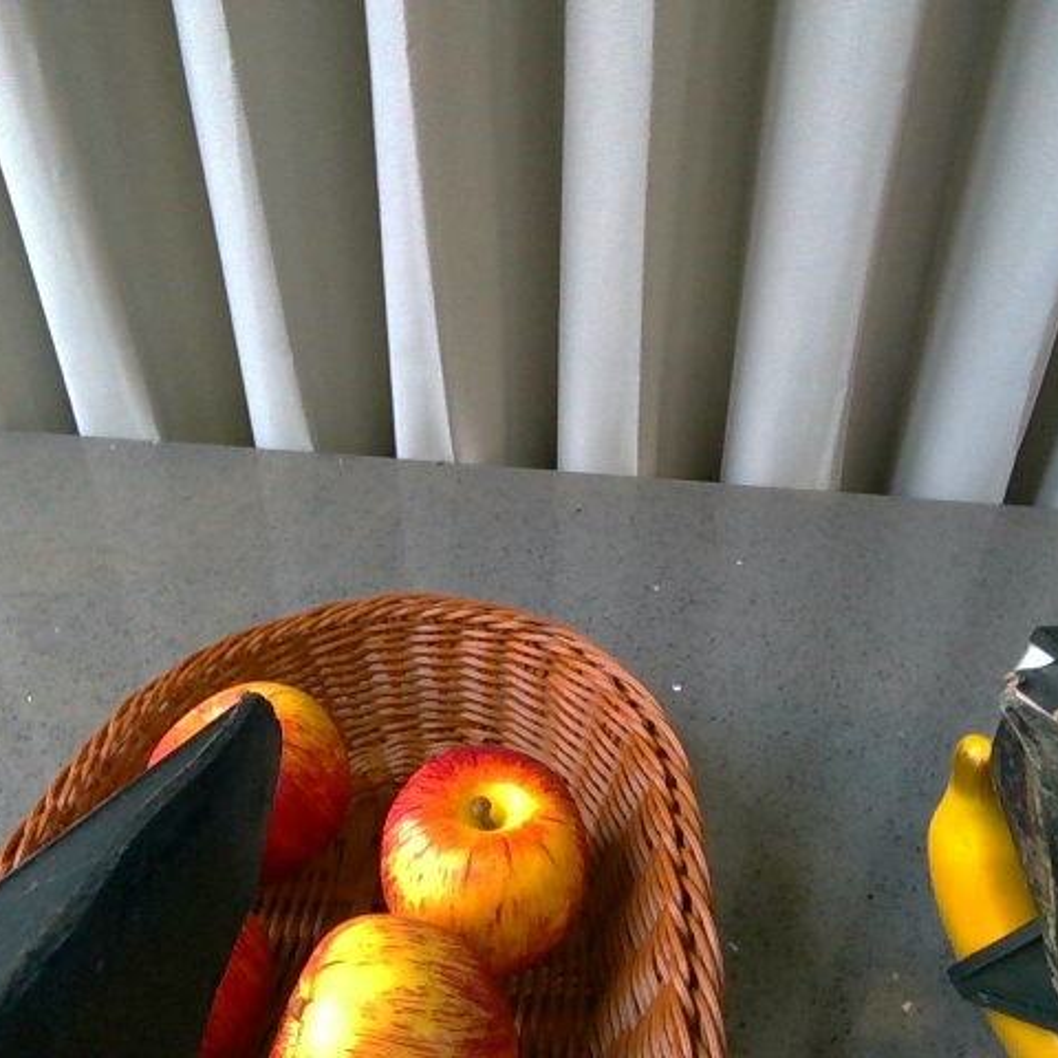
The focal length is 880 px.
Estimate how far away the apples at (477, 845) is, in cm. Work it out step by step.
Physical size ≈ 7.0 cm
Endpoints: (398, 796), (579, 909)
Apparent size = √((579 − 398)² + (909 − 796)²) = 213 px
Depth = focal length × physical size ÷ apparent size = 880 × 7.0 ÷ 213 = 28.9 cm
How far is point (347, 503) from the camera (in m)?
0.646
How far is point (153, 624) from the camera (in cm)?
51.9
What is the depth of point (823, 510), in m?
0.650
